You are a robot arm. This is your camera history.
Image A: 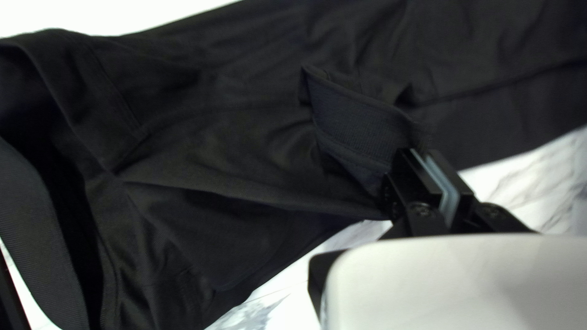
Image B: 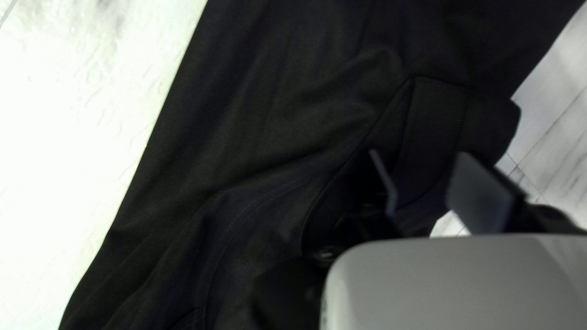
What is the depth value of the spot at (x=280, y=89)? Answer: 165 millimeters
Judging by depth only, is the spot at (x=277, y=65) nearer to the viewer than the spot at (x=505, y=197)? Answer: no
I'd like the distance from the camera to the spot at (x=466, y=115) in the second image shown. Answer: 176 millimeters
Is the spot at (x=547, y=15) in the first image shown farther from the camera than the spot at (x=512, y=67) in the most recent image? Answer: yes
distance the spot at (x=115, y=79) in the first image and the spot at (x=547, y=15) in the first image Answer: 417 millimeters
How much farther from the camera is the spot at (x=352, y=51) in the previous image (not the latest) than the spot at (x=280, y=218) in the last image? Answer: 104 millimeters
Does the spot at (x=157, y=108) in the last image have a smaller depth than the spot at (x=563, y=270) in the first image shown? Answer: no
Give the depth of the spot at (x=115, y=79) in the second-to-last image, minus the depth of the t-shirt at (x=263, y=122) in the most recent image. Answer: 31 millimeters
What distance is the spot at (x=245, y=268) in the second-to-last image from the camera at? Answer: 242 millimeters
